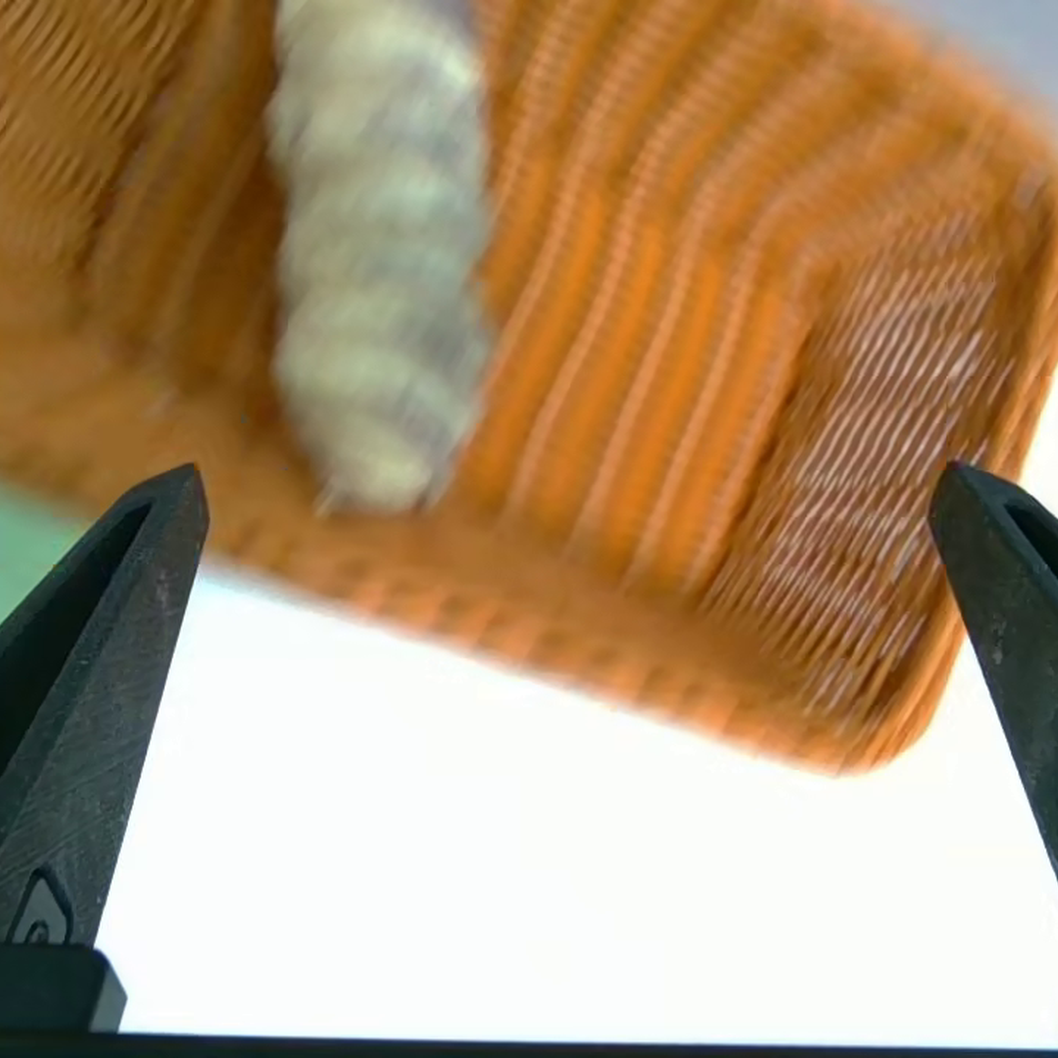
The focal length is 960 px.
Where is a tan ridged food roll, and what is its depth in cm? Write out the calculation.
Position in the image: (375, 115)
Edges: (280, 257), (480, 253)
Span in pixels = sqrt((480 - 280)^2 + (257 - 253)^2) = 200 px
Physical span ≈ 5.2 cm
Depth = focal length * physical span / span in pixels = 960 * 5.2 / 200 = 25.0 cm
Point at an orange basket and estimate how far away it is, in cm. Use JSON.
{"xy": [786, 262], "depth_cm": 31.8}
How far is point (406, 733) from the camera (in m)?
0.31
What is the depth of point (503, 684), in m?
0.32
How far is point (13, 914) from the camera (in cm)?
7.0
